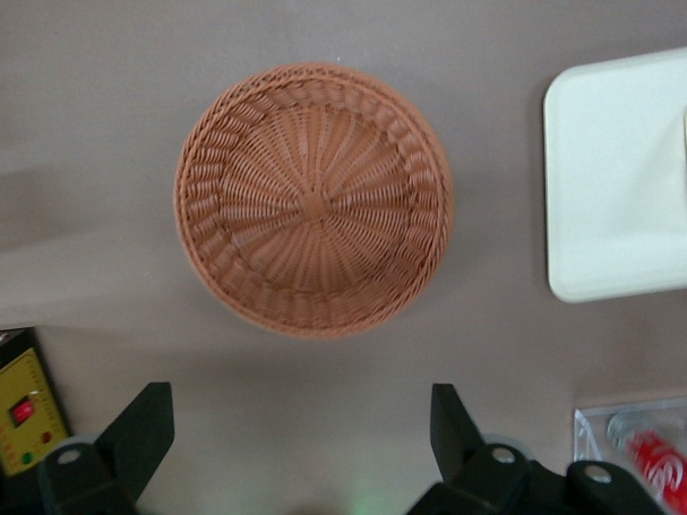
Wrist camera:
**Question:** How much does the wrist need to advance for the fingertips to be even with the basket at <314, 199>? Use inches. No need to be exact.
**Answer:** 14 in

